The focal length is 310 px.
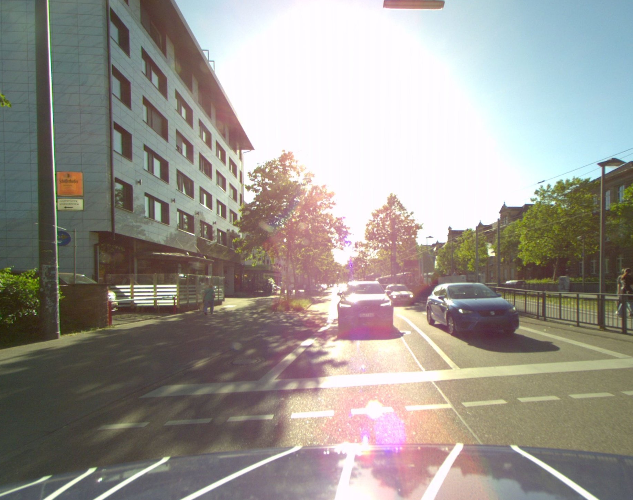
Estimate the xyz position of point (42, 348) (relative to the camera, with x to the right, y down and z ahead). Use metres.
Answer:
(-7.04, 2.64, 8.86)

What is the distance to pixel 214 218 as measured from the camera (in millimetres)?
33061

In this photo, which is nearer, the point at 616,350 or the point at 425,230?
the point at 616,350

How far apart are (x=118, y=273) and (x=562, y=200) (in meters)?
49.5

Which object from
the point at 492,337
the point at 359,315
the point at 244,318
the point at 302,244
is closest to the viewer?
the point at 492,337

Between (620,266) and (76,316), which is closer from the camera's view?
(76,316)

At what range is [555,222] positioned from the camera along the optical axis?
120 feet

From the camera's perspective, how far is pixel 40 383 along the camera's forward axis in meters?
5.81

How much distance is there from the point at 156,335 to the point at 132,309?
773 cm

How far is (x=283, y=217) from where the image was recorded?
21.1 meters

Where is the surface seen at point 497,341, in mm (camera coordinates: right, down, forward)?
(4887, 2431, 7636)

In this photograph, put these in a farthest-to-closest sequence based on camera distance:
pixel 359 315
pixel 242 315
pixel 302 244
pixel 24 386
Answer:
pixel 302 244 → pixel 242 315 → pixel 359 315 → pixel 24 386

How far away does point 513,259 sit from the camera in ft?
215

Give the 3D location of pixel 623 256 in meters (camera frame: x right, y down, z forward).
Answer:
(42.75, 0.73, 38.65)

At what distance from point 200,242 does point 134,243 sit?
726 centimetres

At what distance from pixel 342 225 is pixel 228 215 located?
1865 cm

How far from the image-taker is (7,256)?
18.0m

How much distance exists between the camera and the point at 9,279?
11217 mm

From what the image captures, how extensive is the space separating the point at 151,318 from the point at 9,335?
6606 millimetres

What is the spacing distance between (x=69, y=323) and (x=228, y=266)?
103 ft

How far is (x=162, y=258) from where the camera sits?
22940 mm

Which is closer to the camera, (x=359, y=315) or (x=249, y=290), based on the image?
(x=359, y=315)

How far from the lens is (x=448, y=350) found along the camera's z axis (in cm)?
689
